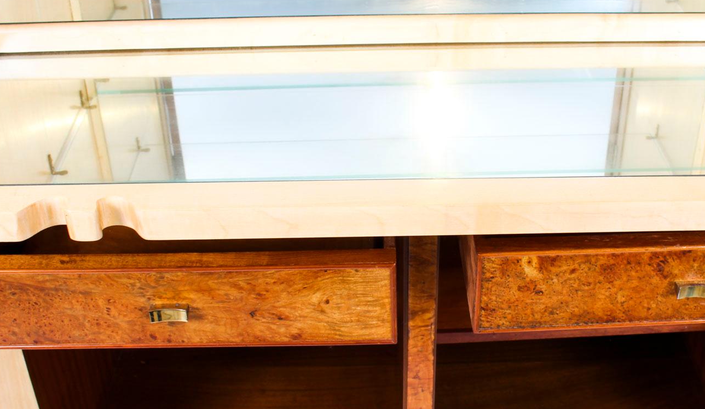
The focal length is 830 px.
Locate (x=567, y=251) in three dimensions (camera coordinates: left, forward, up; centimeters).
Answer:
(-16, 62, -4)

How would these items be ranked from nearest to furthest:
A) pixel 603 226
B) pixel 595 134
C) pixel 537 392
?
pixel 603 226 < pixel 595 134 < pixel 537 392

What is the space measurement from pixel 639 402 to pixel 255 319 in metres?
0.64

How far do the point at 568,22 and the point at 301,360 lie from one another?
2.08ft

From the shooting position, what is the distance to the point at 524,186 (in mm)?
609

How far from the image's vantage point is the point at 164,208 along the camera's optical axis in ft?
1.96

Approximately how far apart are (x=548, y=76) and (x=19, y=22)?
0.49 m

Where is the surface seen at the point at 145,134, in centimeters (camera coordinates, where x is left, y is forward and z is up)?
(18, 74, 6)

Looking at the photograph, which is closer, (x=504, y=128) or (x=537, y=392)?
(x=504, y=128)

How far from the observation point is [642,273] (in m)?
0.64

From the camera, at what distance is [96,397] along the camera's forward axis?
3.55ft

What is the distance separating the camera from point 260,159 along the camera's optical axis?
0.68 metres

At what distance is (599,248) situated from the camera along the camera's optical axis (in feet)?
2.06

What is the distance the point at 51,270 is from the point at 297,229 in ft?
0.64

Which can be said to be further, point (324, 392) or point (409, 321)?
point (324, 392)

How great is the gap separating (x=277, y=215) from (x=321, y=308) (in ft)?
0.36

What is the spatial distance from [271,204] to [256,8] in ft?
0.93

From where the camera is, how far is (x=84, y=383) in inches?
40.8

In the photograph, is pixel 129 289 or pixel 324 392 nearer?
pixel 129 289

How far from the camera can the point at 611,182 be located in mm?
610

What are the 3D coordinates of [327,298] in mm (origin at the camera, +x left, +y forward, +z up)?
(19, 663, -75)

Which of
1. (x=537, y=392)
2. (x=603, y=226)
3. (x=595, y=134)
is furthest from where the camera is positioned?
(x=537, y=392)

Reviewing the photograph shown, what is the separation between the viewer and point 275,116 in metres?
0.76
